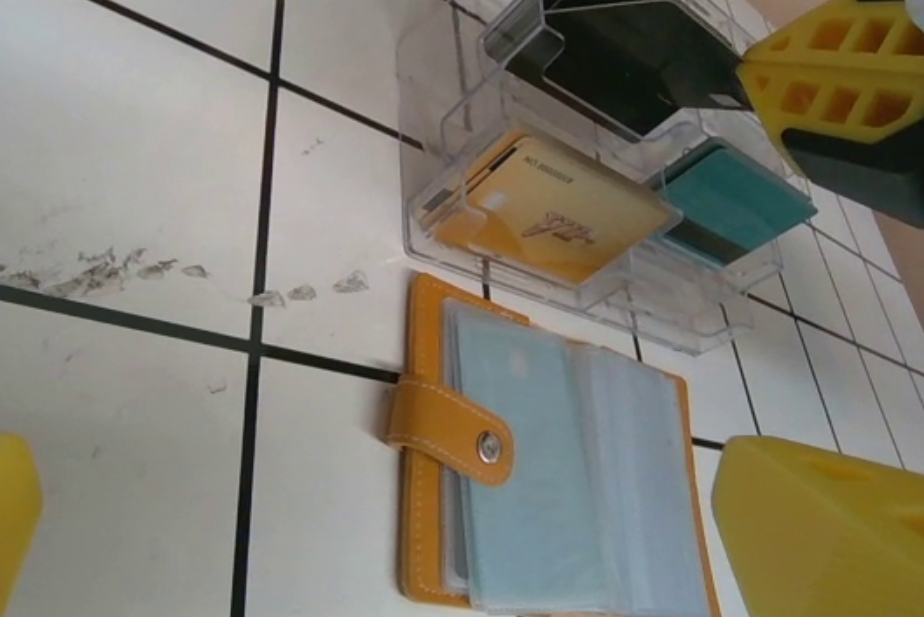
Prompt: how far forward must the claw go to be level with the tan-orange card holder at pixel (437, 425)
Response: 3.4 inches in the pointing direction.

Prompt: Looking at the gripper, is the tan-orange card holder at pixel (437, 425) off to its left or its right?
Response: The answer is right.

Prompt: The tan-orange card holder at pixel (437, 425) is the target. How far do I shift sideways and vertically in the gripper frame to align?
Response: Move the gripper 0.7 inches to the right and 2.9 inches down.

